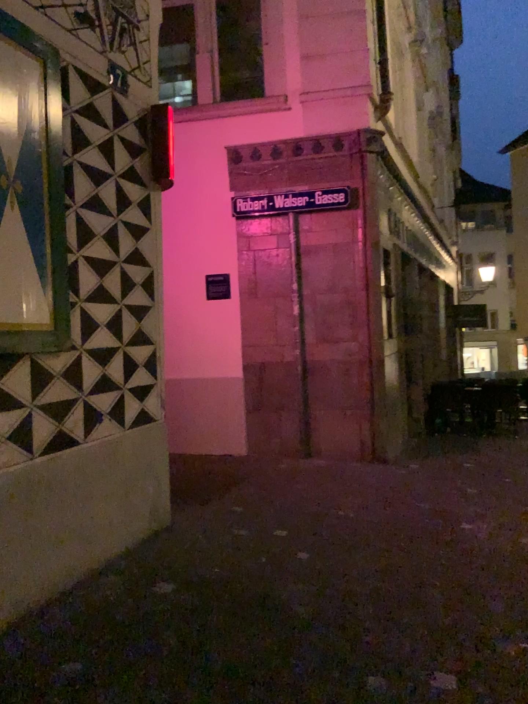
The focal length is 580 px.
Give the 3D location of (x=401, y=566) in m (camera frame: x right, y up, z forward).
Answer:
(0.78, -1.25, 3.30)

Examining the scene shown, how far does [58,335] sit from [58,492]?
0.82m

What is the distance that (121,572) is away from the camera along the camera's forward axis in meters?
3.25

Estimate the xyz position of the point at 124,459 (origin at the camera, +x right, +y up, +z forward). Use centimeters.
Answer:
(-87, -72, 366)

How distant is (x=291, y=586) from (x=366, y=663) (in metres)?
0.78

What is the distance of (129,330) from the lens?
3756 mm

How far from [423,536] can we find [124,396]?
2136mm

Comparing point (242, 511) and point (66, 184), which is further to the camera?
point (242, 511)

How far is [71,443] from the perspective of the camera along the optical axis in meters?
3.18

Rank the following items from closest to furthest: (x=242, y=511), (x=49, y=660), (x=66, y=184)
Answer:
(x=49, y=660)
(x=66, y=184)
(x=242, y=511)

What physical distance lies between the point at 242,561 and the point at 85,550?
89cm

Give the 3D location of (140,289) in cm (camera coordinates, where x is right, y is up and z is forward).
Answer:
(-82, 37, 390)

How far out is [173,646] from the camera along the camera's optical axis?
251 centimetres

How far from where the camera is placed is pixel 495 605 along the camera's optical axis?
281 cm

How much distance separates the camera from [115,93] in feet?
11.9

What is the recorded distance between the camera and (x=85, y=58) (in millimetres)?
3363

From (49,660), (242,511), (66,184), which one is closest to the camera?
(49,660)

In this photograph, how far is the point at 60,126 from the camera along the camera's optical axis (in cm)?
308

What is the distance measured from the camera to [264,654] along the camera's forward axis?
2.41 m

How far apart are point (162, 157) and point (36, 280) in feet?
5.53

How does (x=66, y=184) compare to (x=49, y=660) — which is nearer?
(x=49, y=660)

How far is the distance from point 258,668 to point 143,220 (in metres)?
2.79
